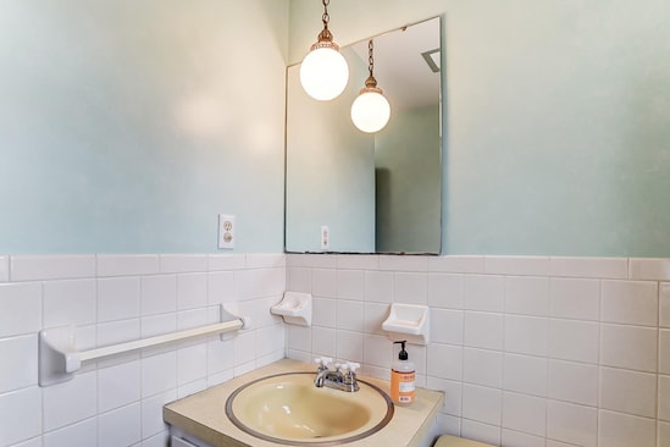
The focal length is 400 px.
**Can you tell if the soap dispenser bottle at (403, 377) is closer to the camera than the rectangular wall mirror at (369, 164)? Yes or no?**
yes

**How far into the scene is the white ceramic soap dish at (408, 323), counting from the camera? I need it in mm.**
roughly 1233mm

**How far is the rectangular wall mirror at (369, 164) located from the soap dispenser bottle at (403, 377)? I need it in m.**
roughly 0.717m

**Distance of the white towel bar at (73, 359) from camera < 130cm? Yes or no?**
yes

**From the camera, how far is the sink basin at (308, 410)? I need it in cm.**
roughly 125.7cm

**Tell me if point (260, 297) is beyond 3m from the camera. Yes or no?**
no

